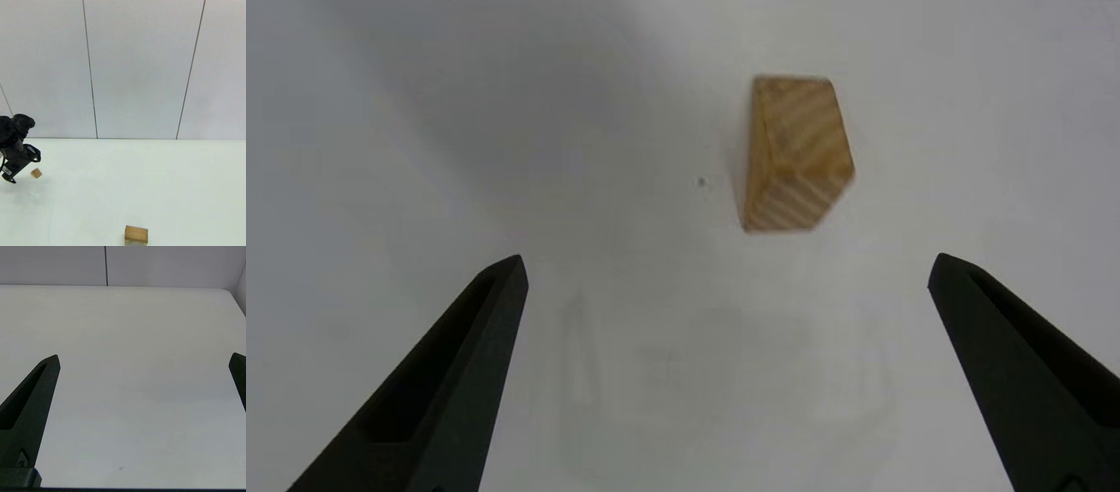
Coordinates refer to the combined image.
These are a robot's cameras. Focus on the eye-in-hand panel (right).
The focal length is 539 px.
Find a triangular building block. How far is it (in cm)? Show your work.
Location: (797, 154)
Edge pixels: (794, 229), (807, 77)
Span in the image = sqrt((807 - 794)^2 + (229 - 77)^2) = 153 px
True span: about 4.8 cm
Distance = focal length * true span / span in the image = 539 * 4.8 / 153 = 16.9 cm
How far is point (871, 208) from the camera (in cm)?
18.9
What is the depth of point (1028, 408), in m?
0.089
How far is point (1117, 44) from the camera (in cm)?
18.3
